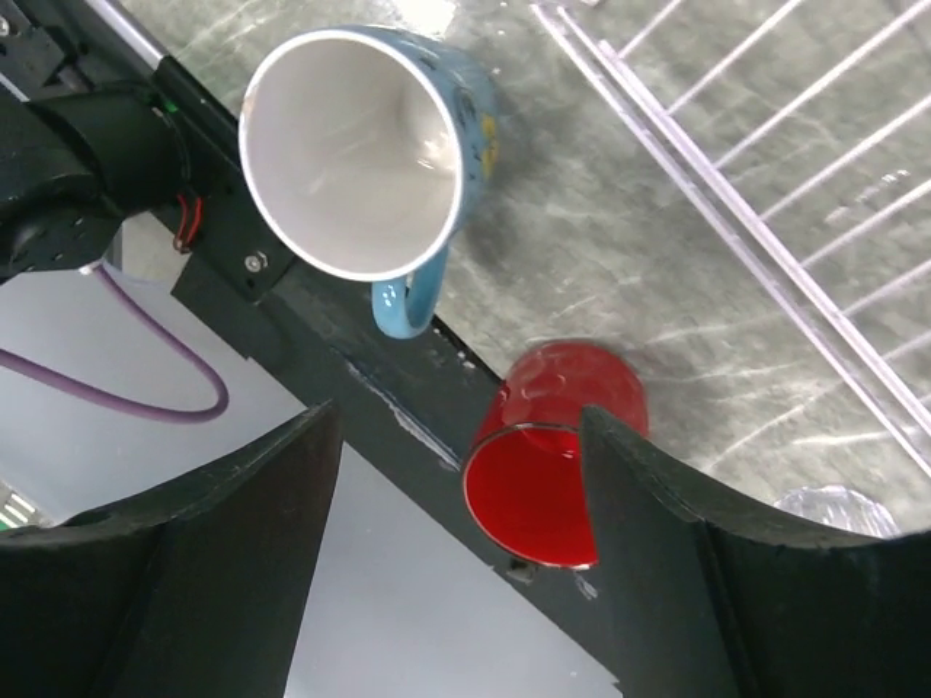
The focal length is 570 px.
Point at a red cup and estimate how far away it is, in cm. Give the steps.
Pixel: (521, 480)
Opposite edges: (513, 555), (596, 347)
Size in the image = √((596 − 513)² + (555 − 347)²) = 224 px
Real size ≈ 11.5 cm
Depth = focal length × real size / size in the image = 570 × 11.5 / 224 = 29.3 cm
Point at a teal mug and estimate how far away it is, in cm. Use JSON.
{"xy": [370, 122], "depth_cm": 27.1}
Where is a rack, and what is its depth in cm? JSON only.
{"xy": [845, 272], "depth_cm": 25.9}
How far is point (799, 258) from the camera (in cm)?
26.1
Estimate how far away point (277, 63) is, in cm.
18.1
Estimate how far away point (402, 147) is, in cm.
28.8
